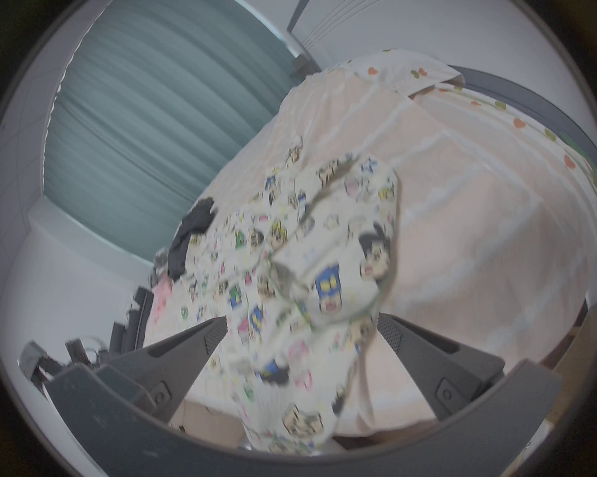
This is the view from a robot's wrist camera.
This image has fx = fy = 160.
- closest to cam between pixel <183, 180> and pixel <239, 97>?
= pixel <239, 97>
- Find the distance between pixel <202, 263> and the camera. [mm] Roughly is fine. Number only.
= 420
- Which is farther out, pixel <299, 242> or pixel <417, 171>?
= pixel <299, 242>
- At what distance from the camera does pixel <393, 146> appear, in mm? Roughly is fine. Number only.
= 179
